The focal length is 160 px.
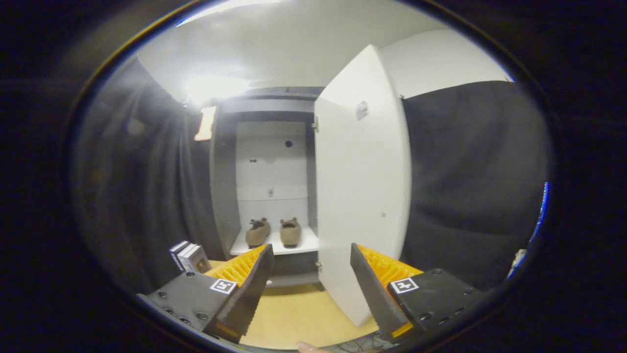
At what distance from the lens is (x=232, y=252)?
45.4 cm

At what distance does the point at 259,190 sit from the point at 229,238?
318 millimetres

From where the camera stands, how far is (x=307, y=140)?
30.42 inches

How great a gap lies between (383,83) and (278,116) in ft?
1.61

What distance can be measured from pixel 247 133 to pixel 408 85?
4.116 feet

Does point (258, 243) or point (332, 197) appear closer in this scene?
point (332, 197)

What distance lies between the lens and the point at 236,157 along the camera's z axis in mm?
705

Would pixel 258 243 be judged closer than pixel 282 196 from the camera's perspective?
Yes

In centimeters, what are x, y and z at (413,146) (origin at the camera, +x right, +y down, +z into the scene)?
(64.1, -27.7, 91.8)

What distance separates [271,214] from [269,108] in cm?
56.1

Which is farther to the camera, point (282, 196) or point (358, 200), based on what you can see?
point (282, 196)

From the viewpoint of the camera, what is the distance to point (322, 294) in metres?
0.57

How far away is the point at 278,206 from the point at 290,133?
431 millimetres

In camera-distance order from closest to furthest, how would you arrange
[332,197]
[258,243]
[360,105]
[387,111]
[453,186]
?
[387,111] → [360,105] → [332,197] → [258,243] → [453,186]

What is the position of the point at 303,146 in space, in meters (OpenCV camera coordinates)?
(-0.072, -0.214, 0.799)

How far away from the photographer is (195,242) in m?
0.82

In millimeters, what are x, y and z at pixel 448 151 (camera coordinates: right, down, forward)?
(774, -215, 698)

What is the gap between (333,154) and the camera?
1.281 feet

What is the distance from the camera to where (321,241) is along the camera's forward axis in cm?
52.5

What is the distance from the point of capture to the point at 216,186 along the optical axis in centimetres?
42.6

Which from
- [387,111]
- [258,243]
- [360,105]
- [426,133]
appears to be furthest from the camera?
[426,133]

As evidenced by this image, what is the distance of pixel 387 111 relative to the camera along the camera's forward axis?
0.673ft

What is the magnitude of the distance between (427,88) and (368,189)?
3.863ft
